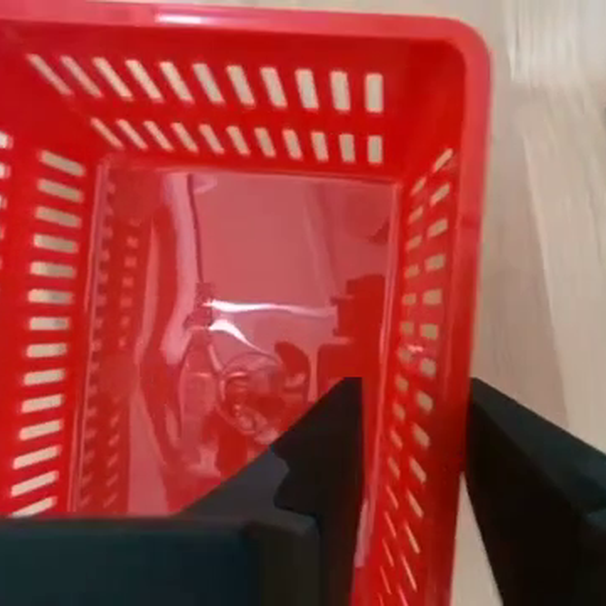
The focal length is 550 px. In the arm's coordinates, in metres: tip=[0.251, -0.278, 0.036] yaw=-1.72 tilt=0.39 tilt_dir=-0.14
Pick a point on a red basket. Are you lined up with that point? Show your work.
Red basket: pixel (174, 192)
Where the gripper would land: (409, 403)
Error right in the picture ≈ -0.063 m
Error up in the picture ≈ 0.054 m
Picture right, in the arm's axes = (cos(yaw), sin(yaw)) = (cos(-1.72), sin(-1.72)) = (-0.149, -0.989)
Picture up, in the arm's axes = (-sin(yaw), cos(yaw)) = (0.989, -0.149)
Move = error right * picture right + error up * picture up = -0.063 * (-0.149, -0.989) + 0.054 * (0.989, -0.149) = (0.063, 0.054) m
New position = tip + move = (0.251, -0.278) + (0.063, 0.054) = (0.314, -0.224) m
Distance to move = sqrt(0.063^2 + 0.054^2) = 0.083 m
Lined up (within 0.02 m)? 0.083 >= 0.02, so no
